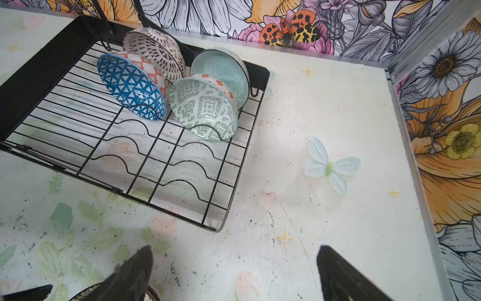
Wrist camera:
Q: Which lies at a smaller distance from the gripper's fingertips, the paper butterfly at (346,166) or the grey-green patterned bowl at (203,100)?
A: grey-green patterned bowl
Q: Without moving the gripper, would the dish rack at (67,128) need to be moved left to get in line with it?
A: no
